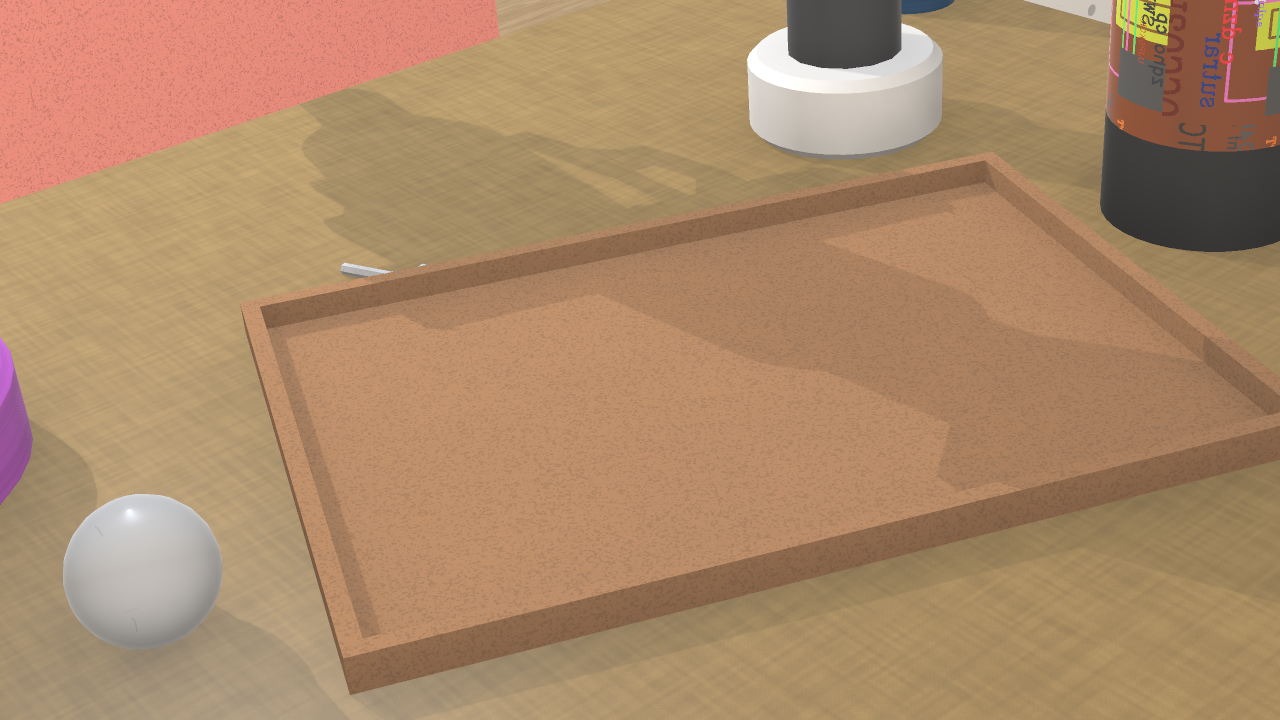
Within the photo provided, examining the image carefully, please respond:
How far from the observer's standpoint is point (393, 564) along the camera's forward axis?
21.34 inches

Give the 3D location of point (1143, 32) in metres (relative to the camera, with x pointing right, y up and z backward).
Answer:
(0.178, 0.116, -0.659)

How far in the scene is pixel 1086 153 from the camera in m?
0.765

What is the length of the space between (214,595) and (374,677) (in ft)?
0.175

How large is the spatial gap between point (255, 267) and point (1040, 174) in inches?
12.39

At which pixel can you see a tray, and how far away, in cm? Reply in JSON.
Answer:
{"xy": [727, 408], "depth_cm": 60.5}

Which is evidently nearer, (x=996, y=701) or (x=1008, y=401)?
(x=996, y=701)

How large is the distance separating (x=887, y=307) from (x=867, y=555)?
148 millimetres

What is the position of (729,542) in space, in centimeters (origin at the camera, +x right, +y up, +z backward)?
(2.6, -5.3, -54.0)

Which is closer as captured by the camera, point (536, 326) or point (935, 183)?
point (536, 326)

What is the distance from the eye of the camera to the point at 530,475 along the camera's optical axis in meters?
0.578

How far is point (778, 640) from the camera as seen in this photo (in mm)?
505

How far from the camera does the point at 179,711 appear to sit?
496mm

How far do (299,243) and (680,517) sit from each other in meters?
0.257

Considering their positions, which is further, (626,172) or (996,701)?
(626,172)

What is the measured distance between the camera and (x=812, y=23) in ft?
2.512

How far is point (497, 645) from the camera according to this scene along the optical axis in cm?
50.4

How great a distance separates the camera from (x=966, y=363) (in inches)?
24.38
